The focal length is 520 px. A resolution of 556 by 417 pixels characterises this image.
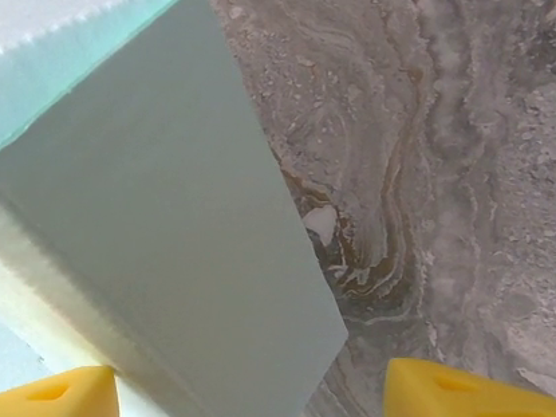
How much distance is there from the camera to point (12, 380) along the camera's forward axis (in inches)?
7.46

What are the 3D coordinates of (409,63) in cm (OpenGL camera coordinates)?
(6.9, 7.7, -28.0)

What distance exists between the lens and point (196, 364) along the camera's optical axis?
0.320 feet

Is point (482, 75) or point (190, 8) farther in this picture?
point (482, 75)

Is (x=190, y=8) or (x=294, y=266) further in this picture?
(x=294, y=266)

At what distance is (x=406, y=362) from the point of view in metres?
0.090

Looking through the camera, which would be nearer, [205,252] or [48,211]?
[48,211]

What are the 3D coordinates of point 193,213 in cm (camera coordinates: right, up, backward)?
(-1.4, -0.1, -8.6)

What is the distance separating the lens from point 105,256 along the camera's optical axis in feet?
0.246

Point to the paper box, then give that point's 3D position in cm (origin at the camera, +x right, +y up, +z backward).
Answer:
(137, 229), at (-2.1, -0.3, -7.8)

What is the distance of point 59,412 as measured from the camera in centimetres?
7.2

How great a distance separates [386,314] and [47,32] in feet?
0.662

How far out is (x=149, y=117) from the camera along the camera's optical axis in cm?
7.4

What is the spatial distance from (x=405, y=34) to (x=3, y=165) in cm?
26.6

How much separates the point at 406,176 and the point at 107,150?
0.207 m

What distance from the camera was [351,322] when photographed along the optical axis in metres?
0.246

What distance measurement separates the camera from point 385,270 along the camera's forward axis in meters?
0.247
